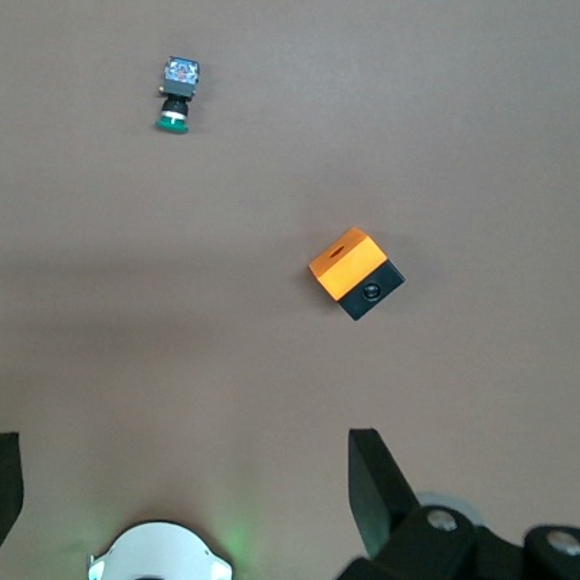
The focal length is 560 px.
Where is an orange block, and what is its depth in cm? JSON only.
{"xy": [344, 264], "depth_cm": 59.2}
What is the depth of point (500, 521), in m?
0.722
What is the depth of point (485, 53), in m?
0.628
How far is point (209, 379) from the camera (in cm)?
69.8
